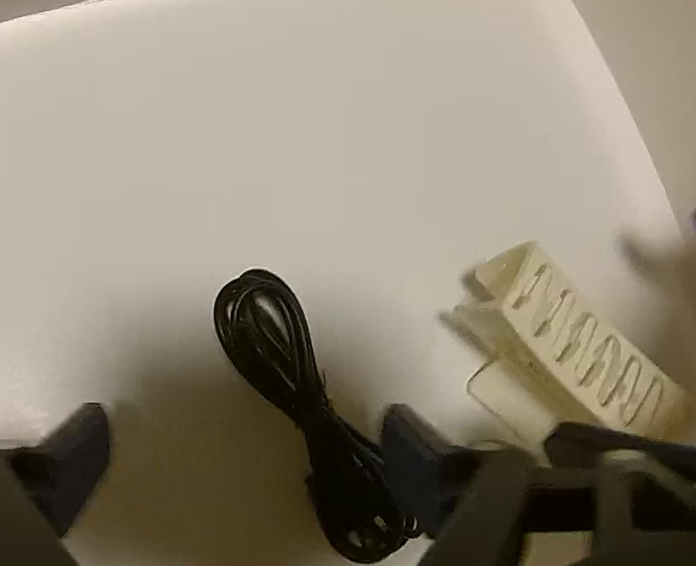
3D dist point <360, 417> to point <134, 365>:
0.07 m
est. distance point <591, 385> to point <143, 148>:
0.16 m
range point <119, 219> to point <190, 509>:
0.09 m
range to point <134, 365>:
0.19 m
